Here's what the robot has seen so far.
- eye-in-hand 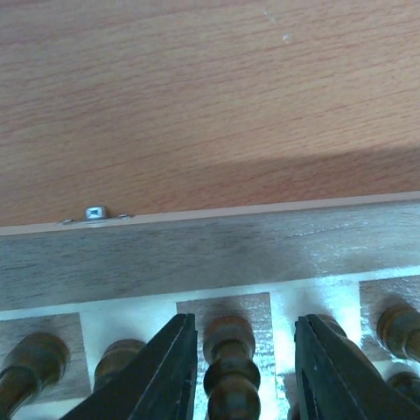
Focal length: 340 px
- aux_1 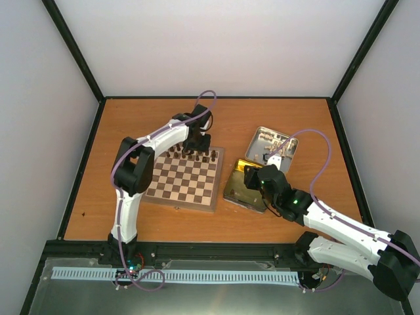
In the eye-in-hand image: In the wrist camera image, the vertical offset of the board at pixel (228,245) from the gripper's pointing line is 1.6 cm up.
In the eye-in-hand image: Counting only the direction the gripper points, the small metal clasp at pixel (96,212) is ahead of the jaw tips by 4.2 cm.
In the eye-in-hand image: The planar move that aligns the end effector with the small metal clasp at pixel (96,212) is 5.6 cm to the left and 1.8 cm up.
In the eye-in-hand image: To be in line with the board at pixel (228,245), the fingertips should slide 0.6 cm to the left.
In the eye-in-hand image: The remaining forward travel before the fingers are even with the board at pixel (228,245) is 2.3 cm.
